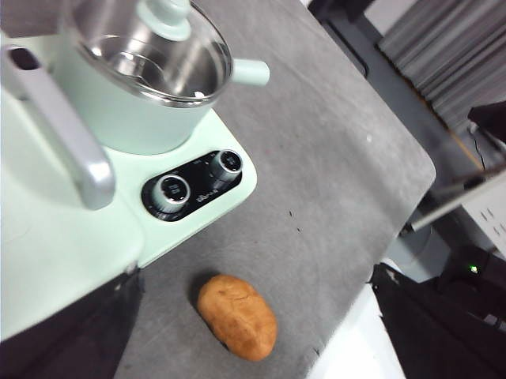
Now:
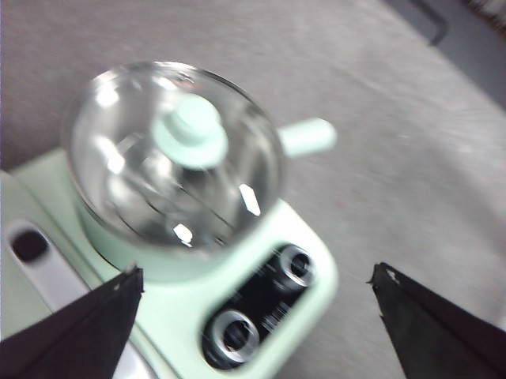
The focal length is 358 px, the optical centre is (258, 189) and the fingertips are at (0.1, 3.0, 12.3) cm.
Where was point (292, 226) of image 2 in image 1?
[228, 140]
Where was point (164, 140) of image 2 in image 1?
[144, 13]
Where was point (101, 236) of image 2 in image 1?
[76, 76]
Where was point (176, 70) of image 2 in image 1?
out of view
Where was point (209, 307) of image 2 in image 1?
[151, 174]
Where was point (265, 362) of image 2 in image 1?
[191, 217]
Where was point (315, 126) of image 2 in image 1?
[256, 65]
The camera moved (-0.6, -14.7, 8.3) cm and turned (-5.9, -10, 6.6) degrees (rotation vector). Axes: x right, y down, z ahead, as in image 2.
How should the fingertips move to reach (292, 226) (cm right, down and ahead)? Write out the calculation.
In image 1: (228, 140)
Lens distortion: small
With the camera's turn undone = (228, 140) rotated by (5.9, 10, -6.6) degrees = (283, 102)
Disparity in y = 102 − 226 = -124 px
Pixels from centre = 102 − 189 = -87 px
Depth = (focal length × move down − pixels from centre × move ahead) ÷ disparity = (358 × (-14.7) − (-87) × 8.3) ÷ (-124) = (-5262.6 − (-722.1)) ÷ (-124) = -4540.5 ÷ (-124) = 36.6 cm
Right of the camera = (x − centre x) × depth ÷ focal length = (292 − 258) × 36.6 ÷ 358 = 3.5 cm
Down from the camera = (y − centre y) × depth ÷ focal length = (226 − 189) × 36.6 ÷ 358 = 3.8 cm
From the fingertips = (right, down, depth) − fingertips = (3.5, 3.8, 36.6) − (0.1, 3.0, 12.3) = (3.4, 0.8, 24.3) cm
Would the fingertips close on that exact spot? no
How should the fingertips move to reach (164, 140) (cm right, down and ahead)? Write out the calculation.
In image 1: (144, 13)
Lens distortion: small
With the camera's turn undone = (144, 13) rotated by (5.9, 10, -6.6) degrees = (184, -15)
Disparity in y = -15 − 140 = -155 px
Pixels from centre = -15 − 189 = -204 px
Depth = (focal length × move down − pixels from centre × move ahead) ÷ disparity = (358 × (-14.7) − (-204) × 8.3) ÷ (-155) = (-5262.6 − (-1693.2)) ÷ (-155) = -3569.4 ÷ (-155) = 23.0 cm
Right of the camera = (x − centre x) × depth ÷ focal length = (164 − 258) × 23.0 ÷ 358 = -6.0 cm
Down from the camera = (y − centre y) × depth ÷ focal length = (140 − 189) × 23.0 ÷ 358 = -3.1 cm
From the fingertips = (right, down, depth) − fingertips = (-6.0, -3.1, 23.0) − (0.1, 3.0, 12.3) = (-6.1, -6.1, 10.7) cm
Would the fingertips close on that exact spot? no
